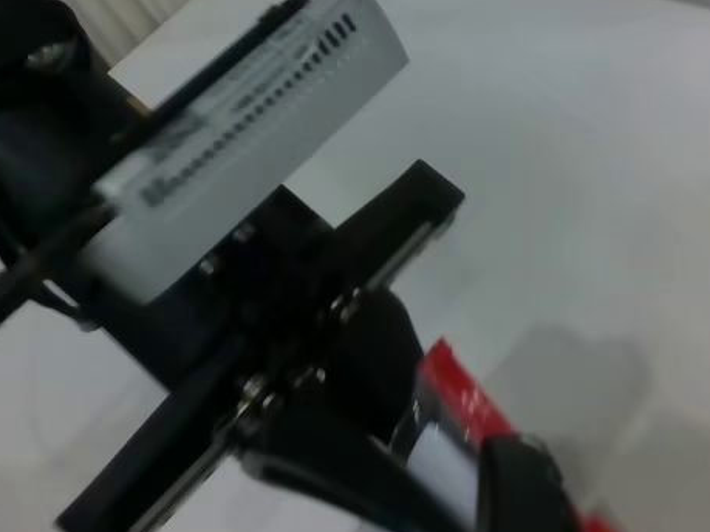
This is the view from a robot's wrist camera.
In camera coordinates, the spot at (463, 51) has a depth of 505 millimetres.
Of the spot at (438, 152) and the spot at (627, 280), the more distant from the viewpoint is the spot at (438, 152).
Measured from the camera, the spot at (486, 31) is 507 millimetres away.
The spot at (579, 93) lies at roughly 439 millimetres from the camera.
In this image, the depth of the spot at (579, 351) is roughly 352 millimetres.
The distance from the camera to the spot at (622, 172) is 396 millimetres.
Between the spot at (486, 31) and the spot at (622, 172), the distance is 147 millimetres.
